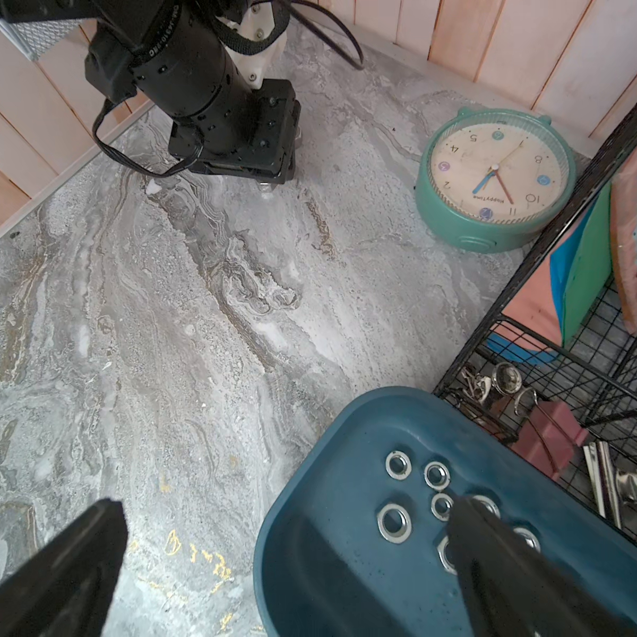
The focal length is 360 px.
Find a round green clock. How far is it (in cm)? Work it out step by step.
Pixel: (496, 182)
Edges: (483, 252), (509, 110)
Apparent size = sqrt((509 - 483)^2 + (252 - 110)^2) = 144 px
Actual size ≈ 12.8 cm
Depth = focal length * actual size / apparent size = 360 * 12.8 / 144 = 32.0 cm
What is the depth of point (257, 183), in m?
0.40
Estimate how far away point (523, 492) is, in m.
0.23
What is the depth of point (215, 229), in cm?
38.4
